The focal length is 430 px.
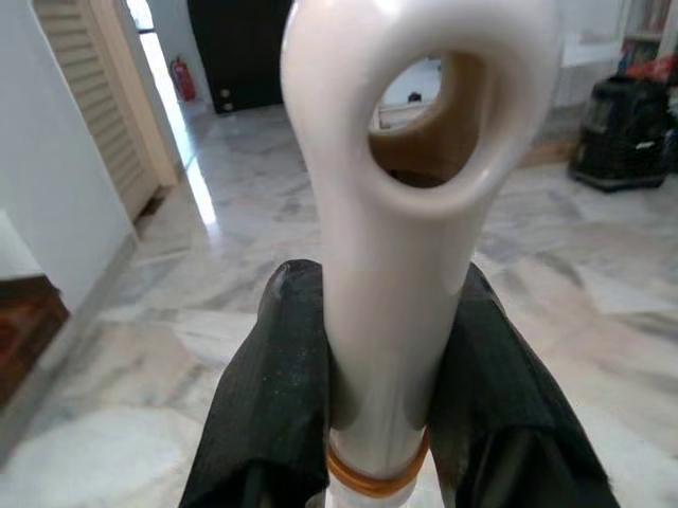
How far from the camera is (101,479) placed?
2.994 feet

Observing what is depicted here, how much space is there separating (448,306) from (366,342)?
0.043ft

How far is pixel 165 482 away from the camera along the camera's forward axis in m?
0.894

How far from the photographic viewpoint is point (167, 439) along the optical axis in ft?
3.196

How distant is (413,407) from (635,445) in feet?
3.388

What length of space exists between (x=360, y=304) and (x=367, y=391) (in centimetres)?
1.8

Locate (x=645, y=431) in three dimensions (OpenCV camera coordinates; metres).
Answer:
(0.612, 0.364, 0.873)

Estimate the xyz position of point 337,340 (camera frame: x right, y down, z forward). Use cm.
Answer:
(-0.1, 1.3, 6.6)

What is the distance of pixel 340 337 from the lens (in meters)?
0.065

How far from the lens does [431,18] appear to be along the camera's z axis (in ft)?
0.180

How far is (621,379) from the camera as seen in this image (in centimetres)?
95.8

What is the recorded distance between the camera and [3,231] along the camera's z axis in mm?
1140

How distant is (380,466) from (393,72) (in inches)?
2.82

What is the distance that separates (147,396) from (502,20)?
1217mm

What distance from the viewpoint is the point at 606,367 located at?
3.237ft

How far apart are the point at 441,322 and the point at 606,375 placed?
43.72 inches

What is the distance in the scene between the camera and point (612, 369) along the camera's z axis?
97.9 centimetres

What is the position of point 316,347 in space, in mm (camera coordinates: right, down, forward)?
(-4, 14, 65)
